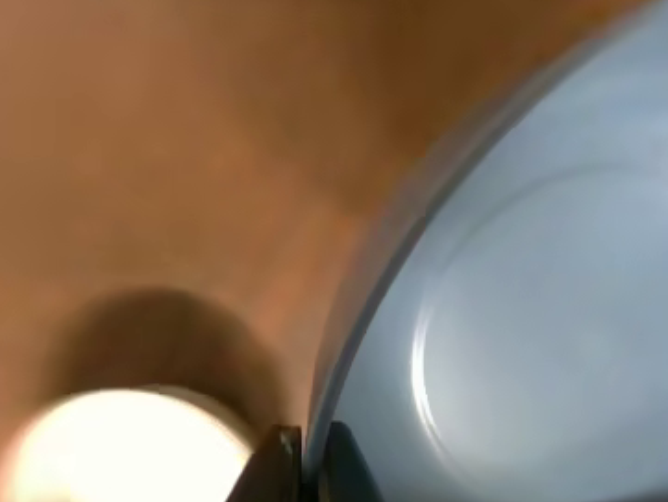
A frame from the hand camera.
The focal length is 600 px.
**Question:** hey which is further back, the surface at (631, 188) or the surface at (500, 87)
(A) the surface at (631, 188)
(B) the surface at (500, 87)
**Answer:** (B) the surface at (500, 87)

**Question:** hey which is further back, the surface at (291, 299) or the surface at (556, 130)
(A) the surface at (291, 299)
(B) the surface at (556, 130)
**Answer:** (A) the surface at (291, 299)

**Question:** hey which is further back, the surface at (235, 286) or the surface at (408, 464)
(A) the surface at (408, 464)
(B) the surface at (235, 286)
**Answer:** (B) the surface at (235, 286)

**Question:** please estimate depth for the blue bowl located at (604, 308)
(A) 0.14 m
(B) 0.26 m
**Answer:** (A) 0.14 m

